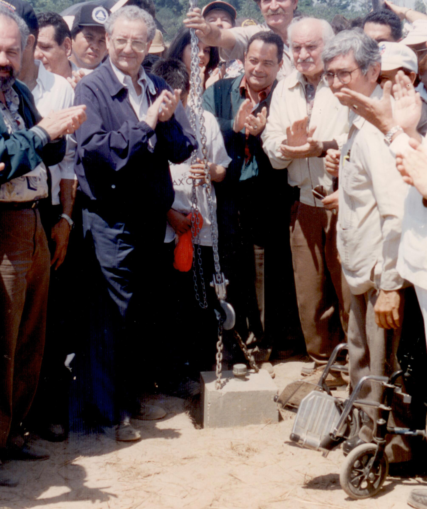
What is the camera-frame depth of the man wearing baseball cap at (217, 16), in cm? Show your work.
Edges: (201, 14), (236, 14)
Physical span across the view ≈ 36.6 cm
Apparent span = 236 − 201 = 35 px
Focal length ≈ 630 px
Depth = focal length × physical span / apparent span = 630 × 36.6 / 35 = 658.8 cm
